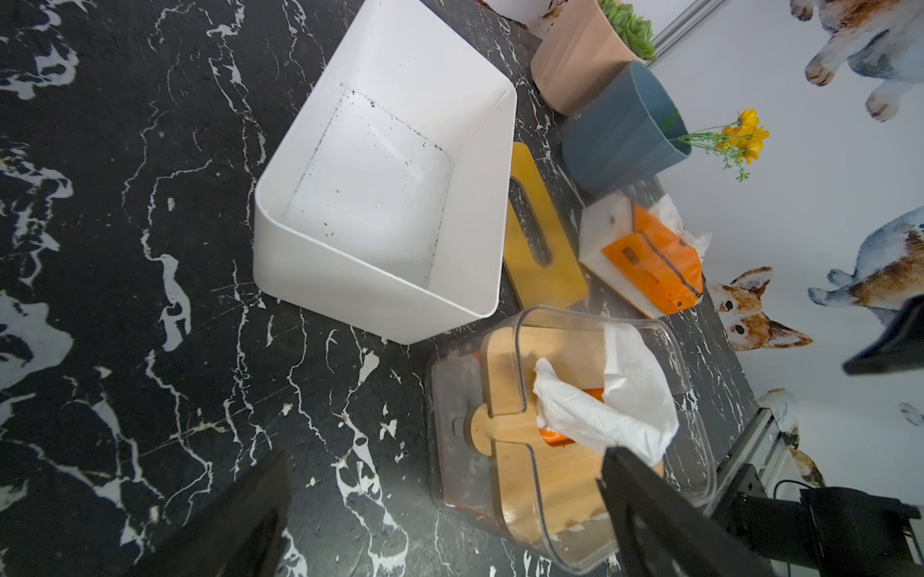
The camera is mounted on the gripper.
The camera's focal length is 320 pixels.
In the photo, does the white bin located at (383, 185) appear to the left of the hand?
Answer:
Yes
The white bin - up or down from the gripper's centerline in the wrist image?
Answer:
up
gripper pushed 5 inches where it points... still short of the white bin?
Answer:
Yes
